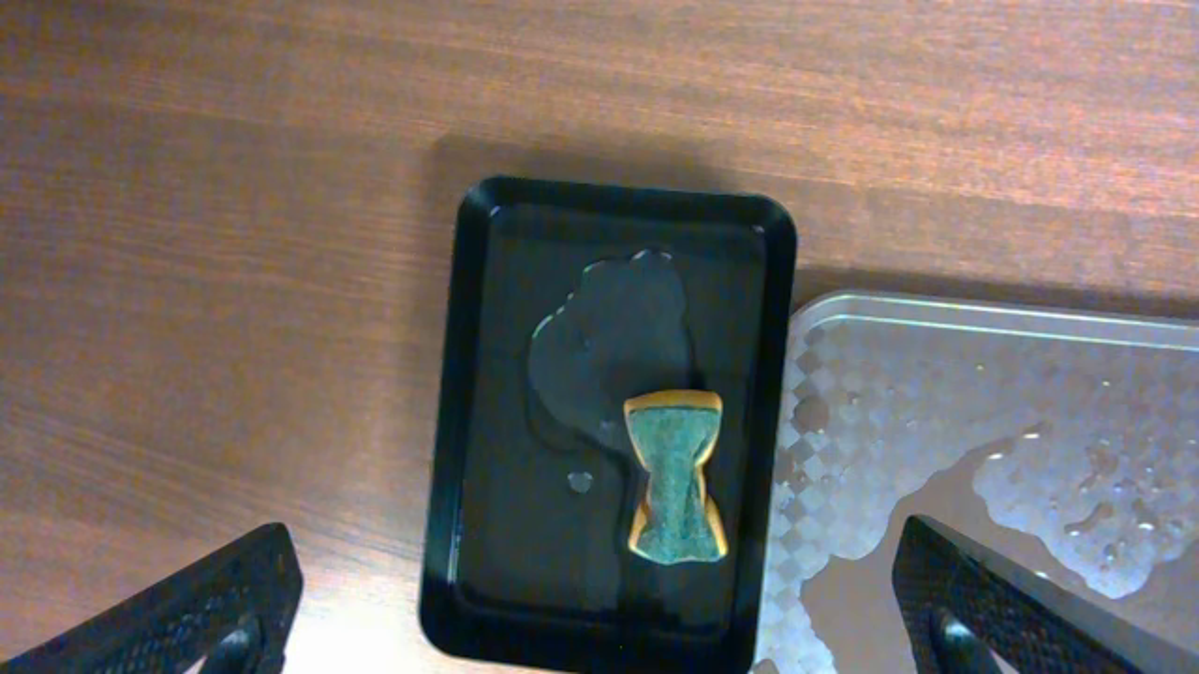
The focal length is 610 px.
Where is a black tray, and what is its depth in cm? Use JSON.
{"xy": [544, 598], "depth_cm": 37.3}
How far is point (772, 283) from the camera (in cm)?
35.6
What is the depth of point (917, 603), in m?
0.089
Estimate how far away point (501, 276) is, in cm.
37.8
